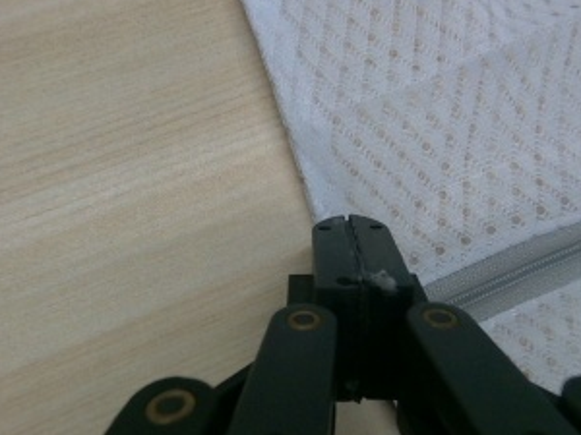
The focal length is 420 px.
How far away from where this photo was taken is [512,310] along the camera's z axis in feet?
0.36

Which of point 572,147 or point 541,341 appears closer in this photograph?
point 541,341

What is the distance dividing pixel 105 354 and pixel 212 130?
65 millimetres

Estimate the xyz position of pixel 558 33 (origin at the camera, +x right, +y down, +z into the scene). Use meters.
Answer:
(0.090, -0.062, 0.136)

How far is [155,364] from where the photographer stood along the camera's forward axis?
0.360 feet

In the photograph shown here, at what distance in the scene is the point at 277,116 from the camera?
0.12 metres

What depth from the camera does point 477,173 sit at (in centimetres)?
12.4

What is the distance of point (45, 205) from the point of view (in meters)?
0.11

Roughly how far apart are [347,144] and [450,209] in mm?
36

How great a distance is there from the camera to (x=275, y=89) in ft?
0.40

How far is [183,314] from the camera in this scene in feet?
0.37

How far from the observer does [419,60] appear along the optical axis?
0.13 metres

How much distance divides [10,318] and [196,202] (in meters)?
0.05

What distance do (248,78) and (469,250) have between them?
78mm

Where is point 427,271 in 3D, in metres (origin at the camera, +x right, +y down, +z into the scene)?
(0.033, 0.013, 0.100)

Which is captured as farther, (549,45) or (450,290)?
(549,45)

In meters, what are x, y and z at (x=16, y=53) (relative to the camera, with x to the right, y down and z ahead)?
(-0.074, -0.044, 0.117)

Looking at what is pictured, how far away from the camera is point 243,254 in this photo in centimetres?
11.6

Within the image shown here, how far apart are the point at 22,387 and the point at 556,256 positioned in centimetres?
15.0

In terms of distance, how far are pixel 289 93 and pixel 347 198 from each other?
0.04 metres
